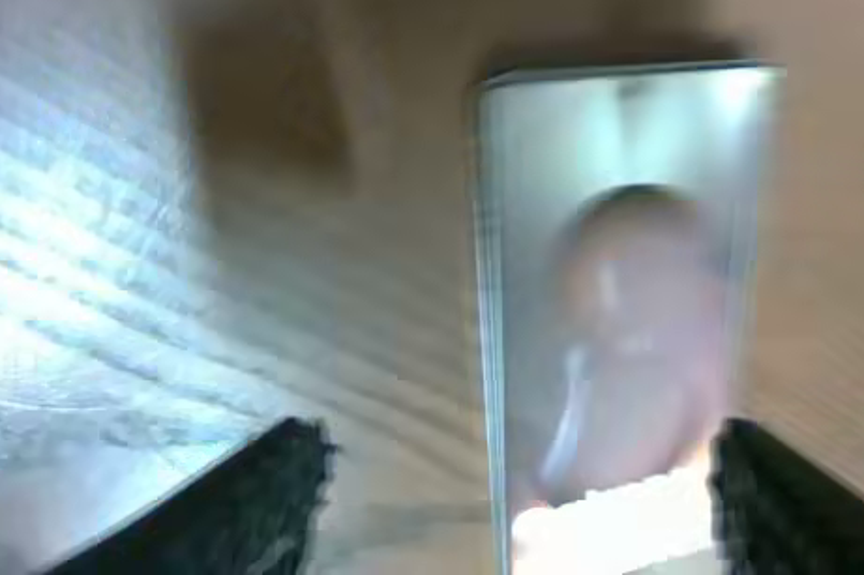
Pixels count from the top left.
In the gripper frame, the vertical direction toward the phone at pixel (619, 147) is up.
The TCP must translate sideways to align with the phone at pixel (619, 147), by 2.4 cm right.
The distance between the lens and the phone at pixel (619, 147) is 14.3 cm.
